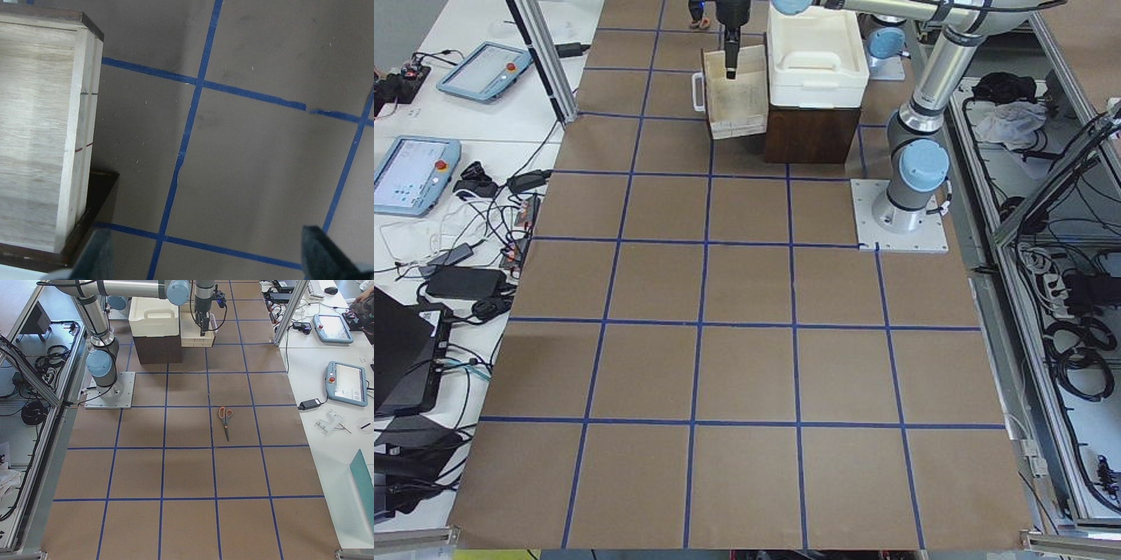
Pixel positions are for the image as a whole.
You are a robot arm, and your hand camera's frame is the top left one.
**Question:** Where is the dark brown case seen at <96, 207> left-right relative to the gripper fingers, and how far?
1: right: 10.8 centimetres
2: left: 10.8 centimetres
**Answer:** 2

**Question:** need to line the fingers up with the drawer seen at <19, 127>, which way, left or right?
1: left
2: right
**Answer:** 1

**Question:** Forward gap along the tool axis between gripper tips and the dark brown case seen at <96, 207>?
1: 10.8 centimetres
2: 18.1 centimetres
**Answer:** 2

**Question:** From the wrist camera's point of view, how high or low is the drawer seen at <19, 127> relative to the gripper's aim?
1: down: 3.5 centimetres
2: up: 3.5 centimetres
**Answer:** 2

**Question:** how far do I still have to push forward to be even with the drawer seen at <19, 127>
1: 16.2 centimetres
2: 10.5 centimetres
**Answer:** 1

